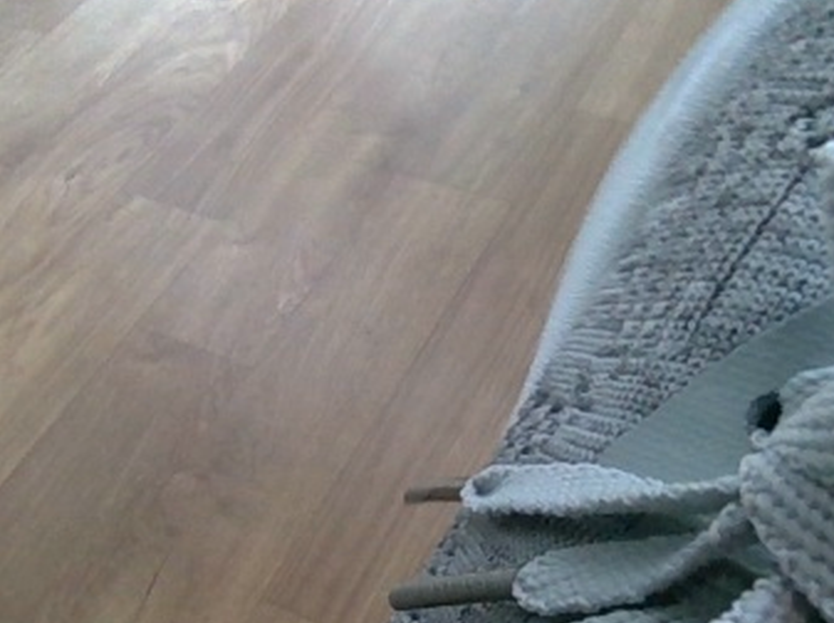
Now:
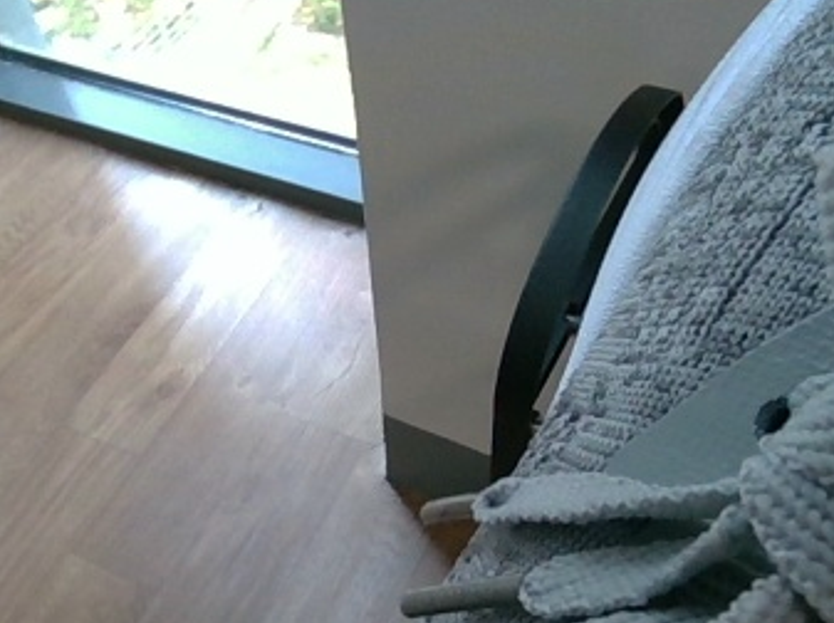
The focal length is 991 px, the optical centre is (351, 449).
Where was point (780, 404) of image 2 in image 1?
on the gripper
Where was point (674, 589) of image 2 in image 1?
on the gripper
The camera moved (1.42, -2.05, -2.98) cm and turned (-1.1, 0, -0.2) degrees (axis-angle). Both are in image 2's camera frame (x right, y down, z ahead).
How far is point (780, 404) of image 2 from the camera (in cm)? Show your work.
Same point in image 1: it moves with the camera, so can't triangulate
Depth ≈ 8.1 cm
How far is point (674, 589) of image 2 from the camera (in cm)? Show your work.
Same point in image 1: it moves with the camera, so can't triangulate
Depth ≈ 7.5 cm
